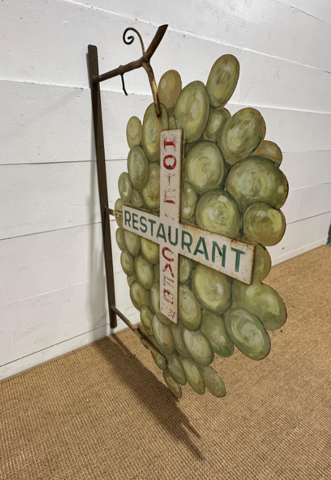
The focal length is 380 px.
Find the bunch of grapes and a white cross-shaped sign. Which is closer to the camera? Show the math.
Bunch of grapes: pixel (217, 206), depth: about 103.7 cm
White cross-shaped sign: pixel (184, 234), depth: about 115.3 cm
Depths: 103.7 < 115.3
Closer: bunch of grapes
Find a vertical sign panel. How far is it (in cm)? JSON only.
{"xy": [169, 221], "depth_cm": 120.0}
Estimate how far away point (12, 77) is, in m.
1.344
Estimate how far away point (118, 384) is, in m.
1.564
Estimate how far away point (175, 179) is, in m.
1.138
